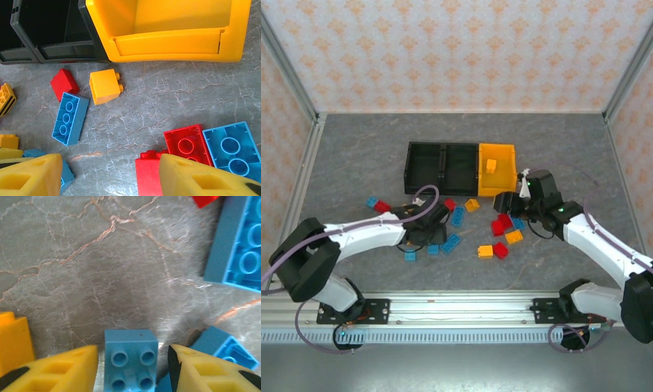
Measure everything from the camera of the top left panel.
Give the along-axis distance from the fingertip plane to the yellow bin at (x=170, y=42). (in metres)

That'd be 0.093 metres.

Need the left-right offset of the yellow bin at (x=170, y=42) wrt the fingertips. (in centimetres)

5.1 centimetres right.

